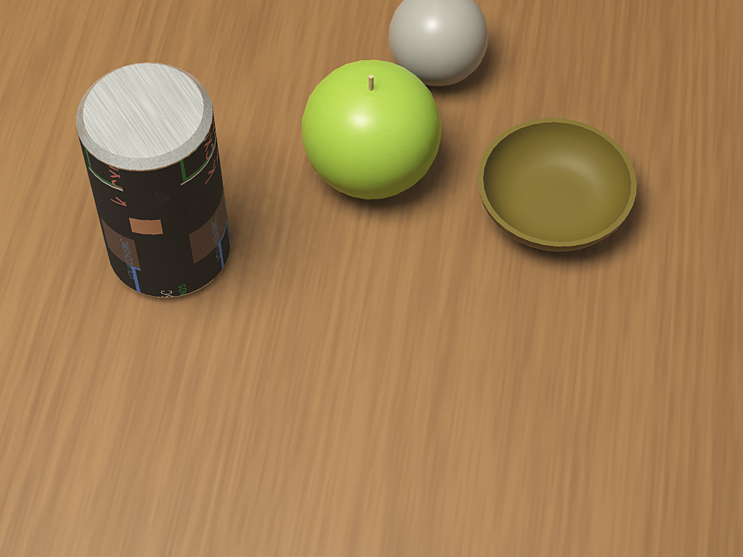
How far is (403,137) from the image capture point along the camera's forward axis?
86.7 cm

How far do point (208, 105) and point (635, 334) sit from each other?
0.255m

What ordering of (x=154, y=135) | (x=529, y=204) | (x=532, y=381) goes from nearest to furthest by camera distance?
(x=154, y=135), (x=532, y=381), (x=529, y=204)

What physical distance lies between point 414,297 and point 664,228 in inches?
5.69

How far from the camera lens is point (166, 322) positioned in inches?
34.43

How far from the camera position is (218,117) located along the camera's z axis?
948 millimetres

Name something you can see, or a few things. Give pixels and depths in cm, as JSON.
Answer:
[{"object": "ball", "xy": [438, 39], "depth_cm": 91.6}, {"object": "bowl", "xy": [556, 184], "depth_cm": 91.7}]

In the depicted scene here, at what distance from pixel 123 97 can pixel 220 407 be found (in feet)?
0.545

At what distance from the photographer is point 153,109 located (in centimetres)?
79.6

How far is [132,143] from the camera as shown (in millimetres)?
785

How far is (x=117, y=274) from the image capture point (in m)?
0.881

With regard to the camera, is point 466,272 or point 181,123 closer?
point 181,123

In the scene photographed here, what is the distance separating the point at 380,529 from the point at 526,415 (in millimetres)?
97

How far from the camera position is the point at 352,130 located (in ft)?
2.833

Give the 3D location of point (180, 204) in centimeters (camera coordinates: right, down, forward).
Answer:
(-9.4, -3.6, 81.3)

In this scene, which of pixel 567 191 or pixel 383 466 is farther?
pixel 567 191

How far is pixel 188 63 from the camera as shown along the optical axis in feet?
3.183

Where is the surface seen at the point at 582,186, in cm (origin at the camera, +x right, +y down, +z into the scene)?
(11.7, -5.1, 91.6)
